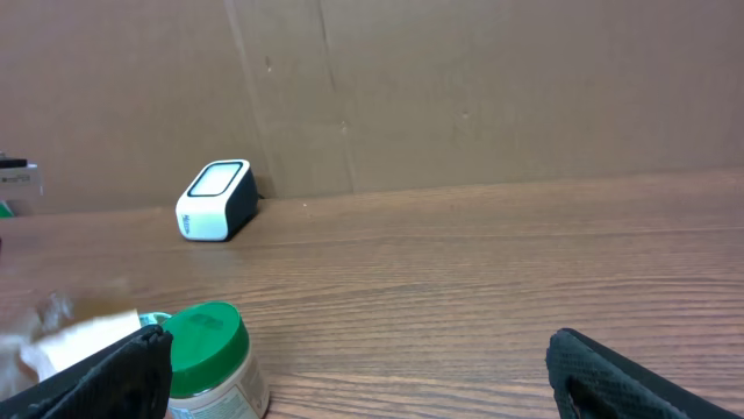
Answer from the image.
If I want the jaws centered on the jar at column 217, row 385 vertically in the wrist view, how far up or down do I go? In the gripper's own frame, the jar at column 217, row 385's up/down displacement from the approach line is 0.136 m down.
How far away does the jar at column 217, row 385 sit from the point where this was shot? The jar at column 217, row 385 is at a depth of 0.244 m.
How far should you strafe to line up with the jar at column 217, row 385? Seen from the wrist camera, the jar at column 217, row 385 is offset from the fingertips by 0.099 m left.
